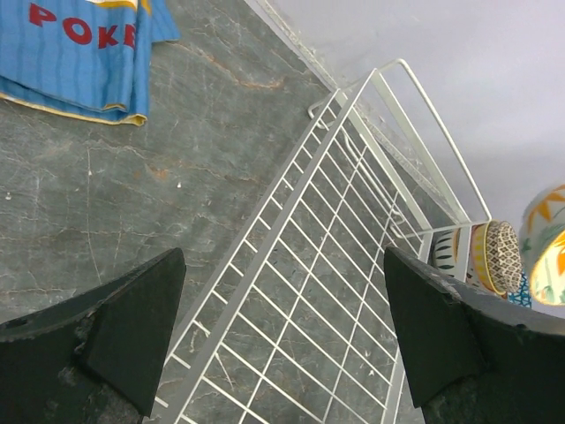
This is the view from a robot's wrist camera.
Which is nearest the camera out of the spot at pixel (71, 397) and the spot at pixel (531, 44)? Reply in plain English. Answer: The spot at pixel (71, 397) is nearer the lens.
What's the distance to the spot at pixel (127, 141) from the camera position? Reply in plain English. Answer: Depth: 28.6 centimetres.
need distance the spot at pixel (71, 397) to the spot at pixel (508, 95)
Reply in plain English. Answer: Best guess: 55.0 centimetres.
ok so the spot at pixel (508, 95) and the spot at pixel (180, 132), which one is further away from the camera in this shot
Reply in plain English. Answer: The more distant is the spot at pixel (508, 95).
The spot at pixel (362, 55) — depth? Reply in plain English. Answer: Approximately 45.6 centimetres.
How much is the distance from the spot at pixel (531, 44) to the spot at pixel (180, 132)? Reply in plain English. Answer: ~40.9 centimetres
